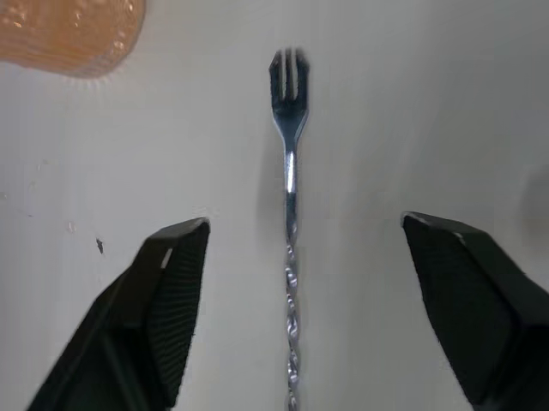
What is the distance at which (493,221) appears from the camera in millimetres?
111

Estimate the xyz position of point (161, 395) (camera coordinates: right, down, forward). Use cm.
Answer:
(-2.2, 3.8, 6.6)

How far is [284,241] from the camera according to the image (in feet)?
0.446

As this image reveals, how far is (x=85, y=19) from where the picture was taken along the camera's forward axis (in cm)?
13.4

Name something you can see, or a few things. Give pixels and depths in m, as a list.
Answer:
- long spoon [290,257]: 0.136 m

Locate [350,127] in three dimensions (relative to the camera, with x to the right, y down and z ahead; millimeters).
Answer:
(28, -28, 123)

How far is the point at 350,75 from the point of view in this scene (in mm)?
121

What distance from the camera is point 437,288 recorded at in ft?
0.272

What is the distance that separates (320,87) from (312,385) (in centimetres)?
11.9

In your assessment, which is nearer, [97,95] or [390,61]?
[390,61]

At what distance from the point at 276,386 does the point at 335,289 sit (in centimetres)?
5.1

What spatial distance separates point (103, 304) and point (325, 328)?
9.2cm

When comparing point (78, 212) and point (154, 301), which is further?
point (78, 212)

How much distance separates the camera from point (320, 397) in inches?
5.38

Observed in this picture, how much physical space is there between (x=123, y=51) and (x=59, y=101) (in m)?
0.046

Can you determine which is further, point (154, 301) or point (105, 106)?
point (105, 106)

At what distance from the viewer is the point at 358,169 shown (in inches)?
4.88

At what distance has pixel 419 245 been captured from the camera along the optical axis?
9.5cm
